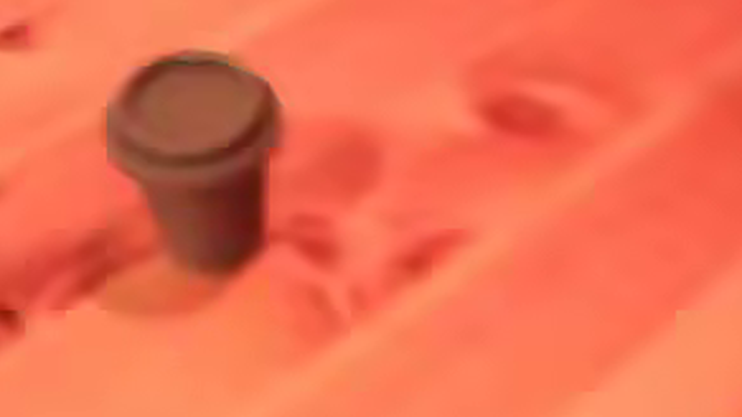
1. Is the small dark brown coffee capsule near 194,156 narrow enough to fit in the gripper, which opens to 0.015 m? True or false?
false
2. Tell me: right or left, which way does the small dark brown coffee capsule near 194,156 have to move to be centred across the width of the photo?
right
